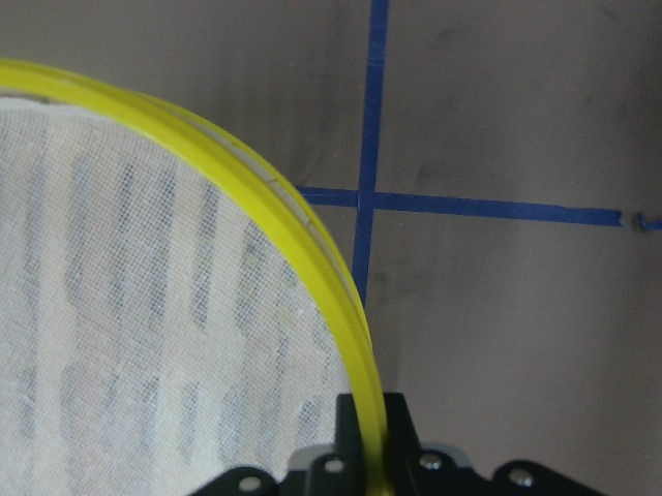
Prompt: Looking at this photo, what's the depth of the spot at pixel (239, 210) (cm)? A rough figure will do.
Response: Estimated at 15 centimeters.

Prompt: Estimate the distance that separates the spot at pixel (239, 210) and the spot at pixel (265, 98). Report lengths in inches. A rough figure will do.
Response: About 6 inches, straight-line.

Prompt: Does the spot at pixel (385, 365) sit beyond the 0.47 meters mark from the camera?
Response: no

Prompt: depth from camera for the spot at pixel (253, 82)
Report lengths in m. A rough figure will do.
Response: About 0.27 meters.

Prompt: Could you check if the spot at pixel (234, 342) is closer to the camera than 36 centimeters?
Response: yes

